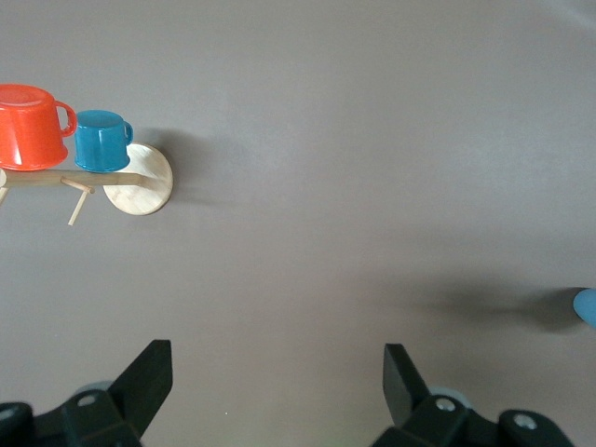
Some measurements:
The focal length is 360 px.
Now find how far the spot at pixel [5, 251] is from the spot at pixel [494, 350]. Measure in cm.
That's roughly 95 cm.
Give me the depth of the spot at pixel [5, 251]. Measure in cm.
The spot at pixel [5, 251] sits about 70 cm away.
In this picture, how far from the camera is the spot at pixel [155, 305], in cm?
Roughly 69 cm.
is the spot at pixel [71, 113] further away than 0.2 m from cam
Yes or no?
yes
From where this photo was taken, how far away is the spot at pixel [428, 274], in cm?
Looks like 64 cm.
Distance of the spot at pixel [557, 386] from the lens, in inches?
Roughly 26 in from the viewpoint.
